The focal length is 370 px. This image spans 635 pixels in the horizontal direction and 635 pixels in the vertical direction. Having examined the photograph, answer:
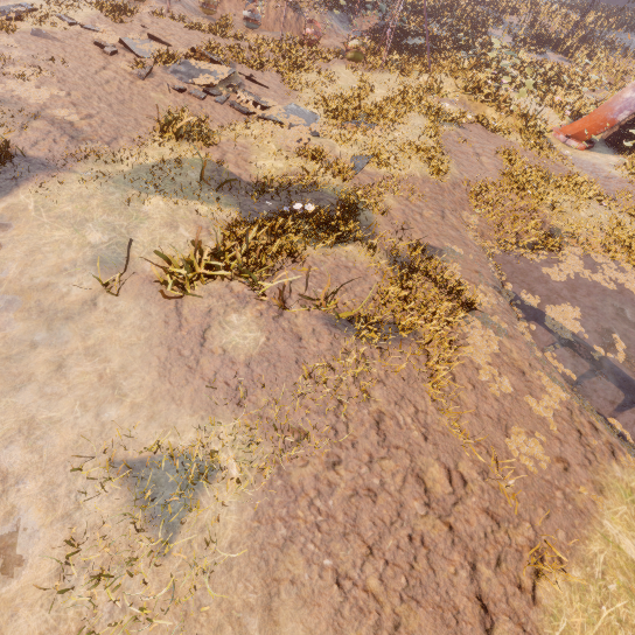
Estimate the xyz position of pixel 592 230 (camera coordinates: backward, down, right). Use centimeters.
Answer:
(-1460, -333, 1034)

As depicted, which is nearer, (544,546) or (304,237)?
(544,546)

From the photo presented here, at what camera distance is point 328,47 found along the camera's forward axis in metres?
22.4

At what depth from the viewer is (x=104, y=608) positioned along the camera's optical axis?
168 inches

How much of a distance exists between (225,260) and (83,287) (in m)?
2.70

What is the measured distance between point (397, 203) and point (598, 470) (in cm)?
815

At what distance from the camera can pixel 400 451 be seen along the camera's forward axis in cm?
645

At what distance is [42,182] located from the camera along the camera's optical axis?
7.88 meters

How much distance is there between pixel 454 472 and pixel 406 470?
875 mm

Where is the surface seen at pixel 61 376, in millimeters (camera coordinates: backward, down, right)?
(-5705, 919, -4046)

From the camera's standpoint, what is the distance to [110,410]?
5.60m

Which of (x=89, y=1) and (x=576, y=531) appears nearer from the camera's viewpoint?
(x=576, y=531)

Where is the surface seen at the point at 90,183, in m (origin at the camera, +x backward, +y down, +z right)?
(-8.35, -3.14, -5.34)

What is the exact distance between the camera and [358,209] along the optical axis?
10.8m

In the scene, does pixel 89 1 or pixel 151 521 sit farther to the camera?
pixel 89 1

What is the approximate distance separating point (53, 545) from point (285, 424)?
331 cm

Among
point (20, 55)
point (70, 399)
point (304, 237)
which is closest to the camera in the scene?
point (70, 399)

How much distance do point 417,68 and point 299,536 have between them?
25184 mm

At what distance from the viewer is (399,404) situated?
7.03 meters

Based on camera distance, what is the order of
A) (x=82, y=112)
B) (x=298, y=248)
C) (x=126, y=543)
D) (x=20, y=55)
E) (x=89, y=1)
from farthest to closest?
1. (x=89, y=1)
2. (x=20, y=55)
3. (x=82, y=112)
4. (x=298, y=248)
5. (x=126, y=543)

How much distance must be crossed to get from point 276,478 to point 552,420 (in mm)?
5722

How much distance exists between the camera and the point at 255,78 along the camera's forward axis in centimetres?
1575

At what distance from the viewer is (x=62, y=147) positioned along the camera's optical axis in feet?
29.4
